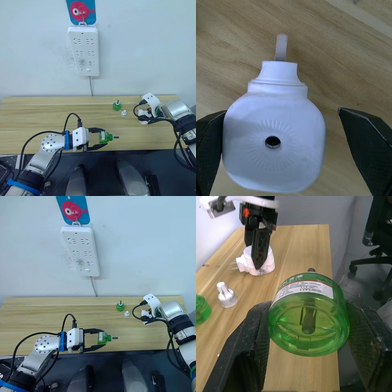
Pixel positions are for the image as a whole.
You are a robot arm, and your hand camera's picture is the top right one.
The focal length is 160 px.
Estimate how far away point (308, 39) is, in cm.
11.0
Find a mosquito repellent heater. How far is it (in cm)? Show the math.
Pixel: (273, 152)
Opposite edges: (227, 111), (321, 115)
Size in the image = sqrt((321 - 227)**2 + (115 - 111)**2) = 94 px
Actual size ~ 5.0 cm
Depth = focal length * actual size / size in the image = 160 * 5.0 / 94 = 8.5 cm
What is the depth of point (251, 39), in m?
0.112
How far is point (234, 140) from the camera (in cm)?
8.1
